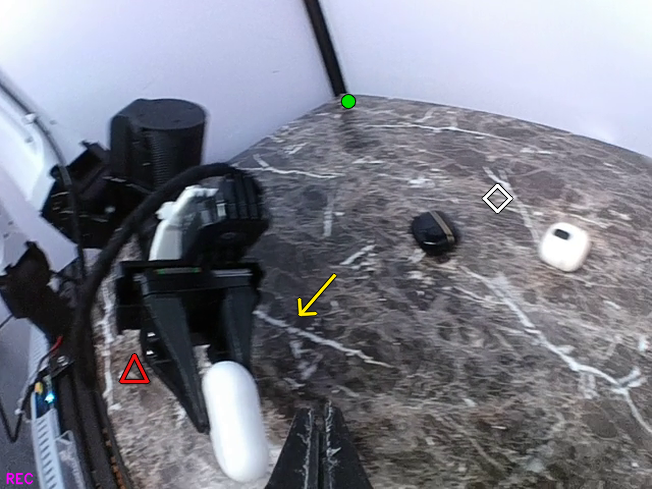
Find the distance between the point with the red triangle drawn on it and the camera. The camera is 0.335 m from the point with the red triangle drawn on it.
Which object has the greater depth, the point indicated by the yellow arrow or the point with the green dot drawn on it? The point with the green dot drawn on it is the more distant one.
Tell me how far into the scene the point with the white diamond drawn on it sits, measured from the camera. It's about 0.367 m away.
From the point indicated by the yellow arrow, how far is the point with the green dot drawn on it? Straight line: 0.576 m.
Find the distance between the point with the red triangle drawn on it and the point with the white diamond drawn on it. 0.456 m or so.
